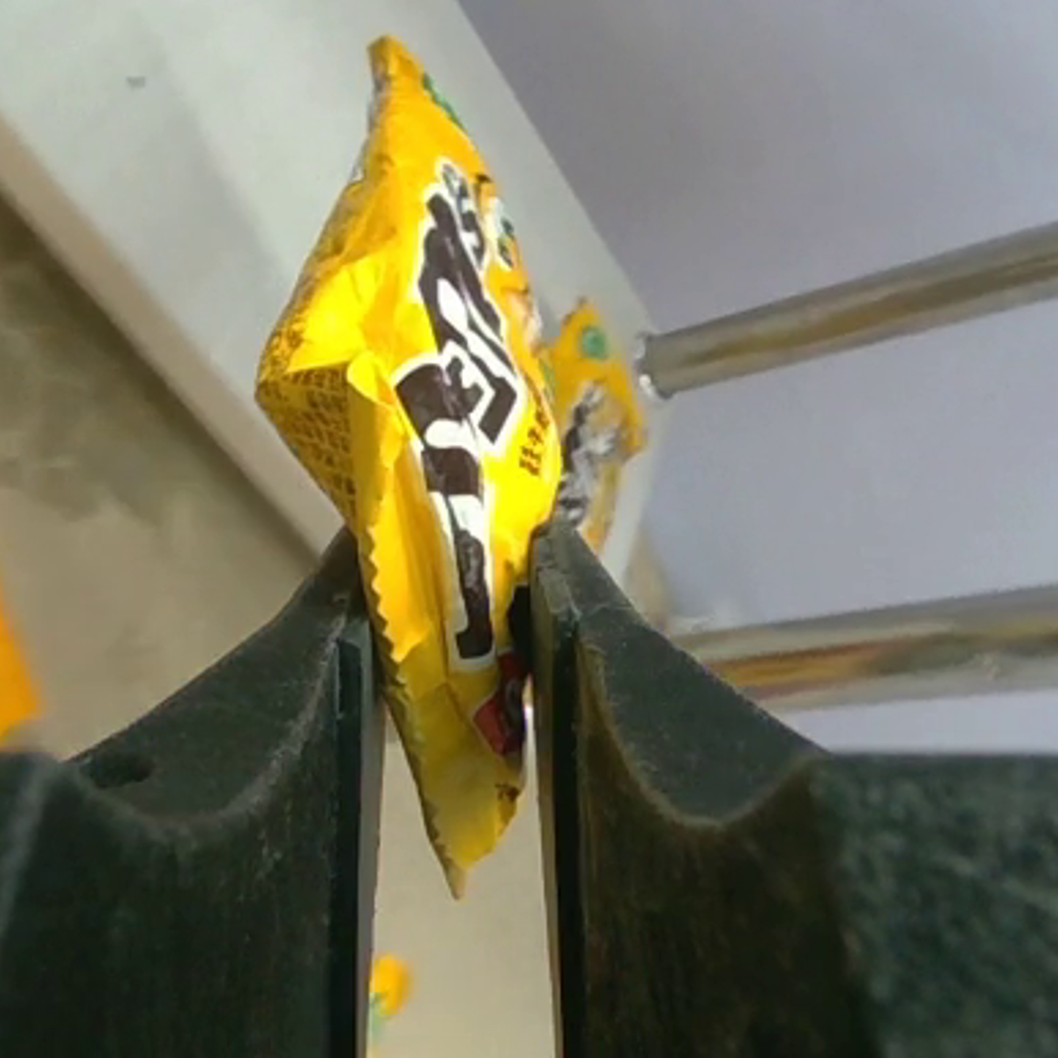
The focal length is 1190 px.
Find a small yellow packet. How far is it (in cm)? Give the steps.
Pixel: (591, 386)
Edge pixels: (590, 307), (604, 539)
Apparent span = √((604 - 590)² + (539 - 307)²) = 232 px
Real span ≈ 7.8 cm
Depth = focal length · real span / apparent span = 1190 · 7.8 / 232 = 40.0 cm
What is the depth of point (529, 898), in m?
0.448
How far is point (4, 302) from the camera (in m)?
0.318
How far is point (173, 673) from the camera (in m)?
0.337
